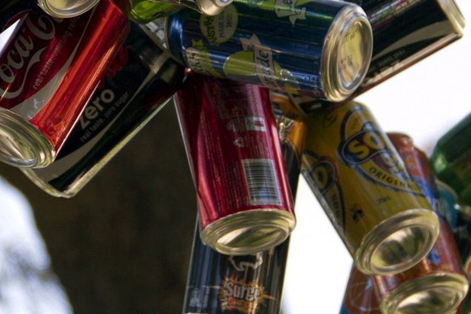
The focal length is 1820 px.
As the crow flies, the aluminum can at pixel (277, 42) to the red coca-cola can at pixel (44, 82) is 0.150 metres.
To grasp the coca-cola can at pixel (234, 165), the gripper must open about 0.059 metres.
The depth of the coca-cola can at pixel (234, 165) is 1.185 metres.
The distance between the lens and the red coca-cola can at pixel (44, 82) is 1.137 metres.
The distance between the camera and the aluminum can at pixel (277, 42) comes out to 1.154 metres.
